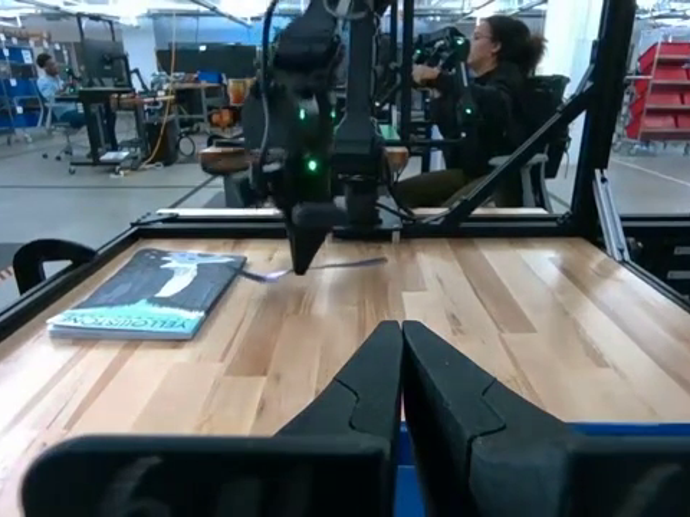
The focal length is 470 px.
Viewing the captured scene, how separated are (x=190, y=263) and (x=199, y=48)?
16.908 feet

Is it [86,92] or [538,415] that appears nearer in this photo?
[538,415]

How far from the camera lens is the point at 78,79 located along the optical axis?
17.224ft

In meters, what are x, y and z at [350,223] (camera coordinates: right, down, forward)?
(0.009, -0.057, 0.757)

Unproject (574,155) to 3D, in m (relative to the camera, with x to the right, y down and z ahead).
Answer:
(0.410, -0.184, 0.815)

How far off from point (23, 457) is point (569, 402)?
0.412 metres

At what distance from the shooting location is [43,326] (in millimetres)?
507

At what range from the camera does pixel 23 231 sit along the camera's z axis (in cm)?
352.4

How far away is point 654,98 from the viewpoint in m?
5.417

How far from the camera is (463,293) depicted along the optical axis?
0.566 m

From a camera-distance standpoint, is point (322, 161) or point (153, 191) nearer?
point (322, 161)

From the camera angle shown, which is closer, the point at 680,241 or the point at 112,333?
the point at 112,333

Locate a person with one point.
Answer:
(488,86)

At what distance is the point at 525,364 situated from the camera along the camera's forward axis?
42.4cm

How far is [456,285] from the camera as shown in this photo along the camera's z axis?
23.20 inches

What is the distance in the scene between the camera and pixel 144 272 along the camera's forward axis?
0.624 m

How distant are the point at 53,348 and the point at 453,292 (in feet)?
1.433

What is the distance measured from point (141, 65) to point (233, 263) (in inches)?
218.74
